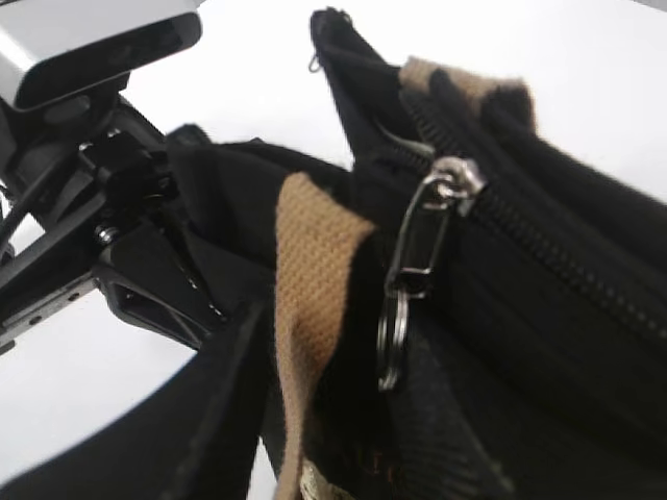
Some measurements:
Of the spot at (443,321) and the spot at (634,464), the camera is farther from the spot at (443,321).
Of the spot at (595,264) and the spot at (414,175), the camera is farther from the spot at (414,175).
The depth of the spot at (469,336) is 9cm.
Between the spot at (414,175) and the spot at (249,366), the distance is 5cm.
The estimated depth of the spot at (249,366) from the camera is 9cm.
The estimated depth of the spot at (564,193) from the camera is 8cm.
